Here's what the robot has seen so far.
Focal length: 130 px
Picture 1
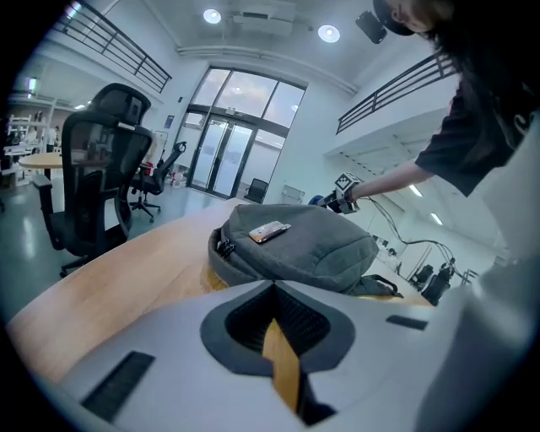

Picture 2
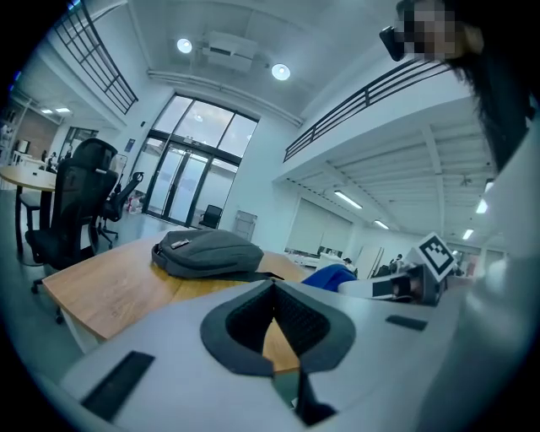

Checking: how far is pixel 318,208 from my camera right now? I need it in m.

4.96m

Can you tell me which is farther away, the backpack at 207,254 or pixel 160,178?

pixel 160,178

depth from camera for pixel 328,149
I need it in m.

1.83m

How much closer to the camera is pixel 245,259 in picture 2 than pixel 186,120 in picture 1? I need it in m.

2.73m

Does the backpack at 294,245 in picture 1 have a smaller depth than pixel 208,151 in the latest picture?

yes

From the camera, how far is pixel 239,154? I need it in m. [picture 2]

4.02m

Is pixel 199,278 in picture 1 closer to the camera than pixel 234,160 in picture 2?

yes

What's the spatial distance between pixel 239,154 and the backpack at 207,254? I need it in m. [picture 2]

4.34m

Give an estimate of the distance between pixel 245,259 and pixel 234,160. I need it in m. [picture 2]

4.18m

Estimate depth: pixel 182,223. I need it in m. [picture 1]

0.29m

